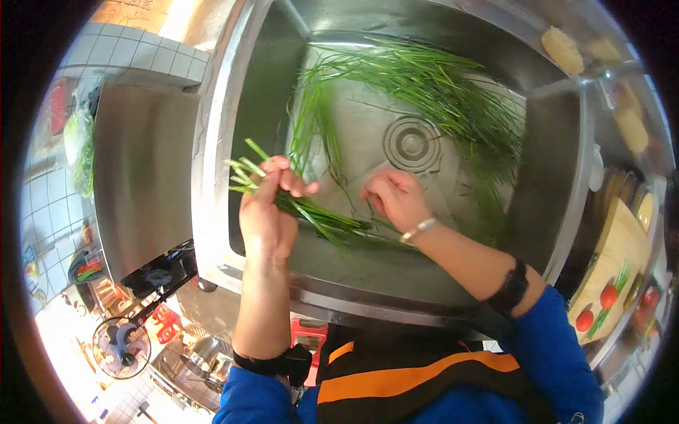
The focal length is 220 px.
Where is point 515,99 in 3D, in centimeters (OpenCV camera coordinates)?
(33.5, -25.2, 29.2)

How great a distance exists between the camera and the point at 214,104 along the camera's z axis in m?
0.226

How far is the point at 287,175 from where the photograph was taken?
0.227 metres

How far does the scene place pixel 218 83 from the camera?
0.215 meters

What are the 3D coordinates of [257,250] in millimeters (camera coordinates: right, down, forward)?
(-94, 27, 204)

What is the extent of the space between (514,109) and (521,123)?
0.032m

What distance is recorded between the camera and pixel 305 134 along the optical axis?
1.209 feet

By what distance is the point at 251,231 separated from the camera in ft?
0.659

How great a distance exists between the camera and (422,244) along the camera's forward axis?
0.249 metres

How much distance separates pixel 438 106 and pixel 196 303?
2092mm

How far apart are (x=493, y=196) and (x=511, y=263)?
19.1 centimetres

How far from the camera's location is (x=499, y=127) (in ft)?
1.027

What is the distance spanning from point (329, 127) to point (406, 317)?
0.342 meters

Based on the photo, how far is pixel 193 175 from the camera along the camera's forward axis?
25.8 centimetres

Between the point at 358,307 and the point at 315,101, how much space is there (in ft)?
1.160

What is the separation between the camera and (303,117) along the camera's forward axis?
1.177ft

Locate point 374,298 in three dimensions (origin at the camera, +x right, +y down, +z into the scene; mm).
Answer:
(33, 104, 286)
